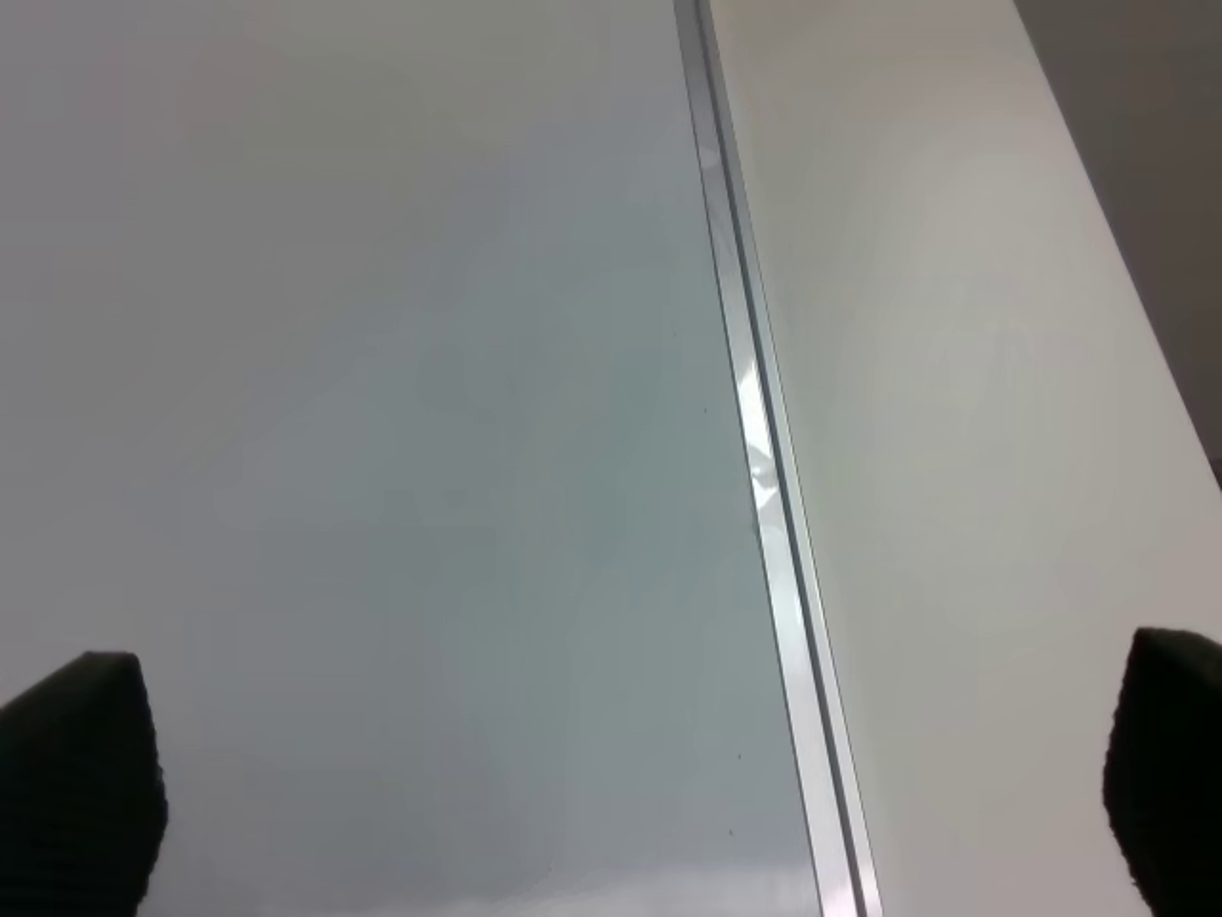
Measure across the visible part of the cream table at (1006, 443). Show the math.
Actual size ≈ 15.7 cm
Opposite edges: (802, 482), (1185, 410)
Size in the image = sqrt((1185 - 802)^2 + (482 - 410)^2) = 390 px
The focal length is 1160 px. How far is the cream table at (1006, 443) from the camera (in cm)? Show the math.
Distance from the camera = focal length * actual size / size in the image = 1160 * 15.7 / 390 = 46.7 cm
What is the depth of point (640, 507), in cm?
42.1
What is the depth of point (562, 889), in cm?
33.9
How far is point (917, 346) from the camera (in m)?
0.476
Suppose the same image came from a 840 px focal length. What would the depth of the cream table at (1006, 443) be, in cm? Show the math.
Distance from the camera = focal length * actual size / size in the image = 840 * 15.7 / 390 = 33.8 cm
